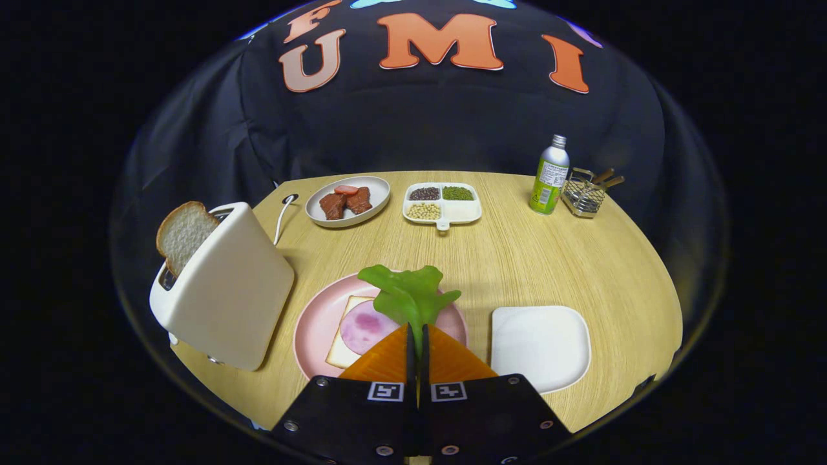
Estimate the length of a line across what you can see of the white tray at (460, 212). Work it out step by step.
Real span ≈ 15.8 cm
Opposite edges: (402, 205), (481, 207)
Span in the image = √((481 - 402)² + (207 - 205)²) = 79 px
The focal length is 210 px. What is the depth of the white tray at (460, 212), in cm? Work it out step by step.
Depth = focal length × real span / span in the image = 210 × 15.8 / 79 = 42.0 cm
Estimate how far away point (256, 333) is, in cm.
18.2
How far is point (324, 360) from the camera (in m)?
0.185
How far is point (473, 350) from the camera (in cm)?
20.5
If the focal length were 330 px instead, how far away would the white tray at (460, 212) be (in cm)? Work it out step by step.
Depth = focal length × real span / span in the image = 330 × 15.8 / 79 = 66.0 cm
